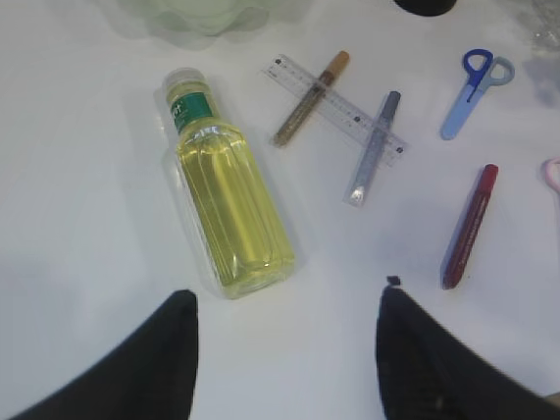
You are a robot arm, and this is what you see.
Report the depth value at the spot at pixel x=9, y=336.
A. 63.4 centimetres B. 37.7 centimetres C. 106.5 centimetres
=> B
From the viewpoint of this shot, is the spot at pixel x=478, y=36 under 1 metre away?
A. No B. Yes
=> B
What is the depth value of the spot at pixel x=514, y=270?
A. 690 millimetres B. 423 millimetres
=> B
